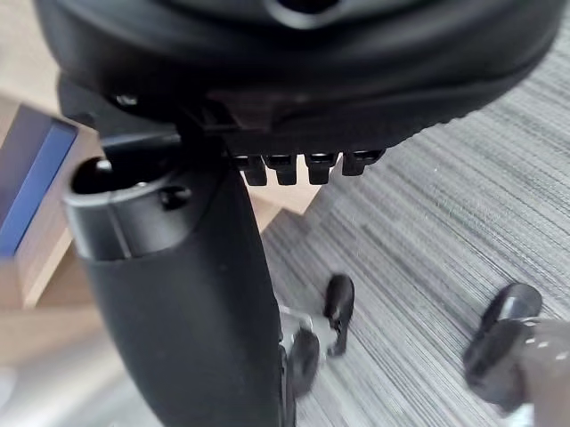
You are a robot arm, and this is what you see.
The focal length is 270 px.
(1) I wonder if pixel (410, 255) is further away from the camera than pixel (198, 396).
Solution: Yes.
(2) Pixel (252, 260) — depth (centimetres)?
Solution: 7.1 cm.
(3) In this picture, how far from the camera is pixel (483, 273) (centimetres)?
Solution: 53.5 cm.
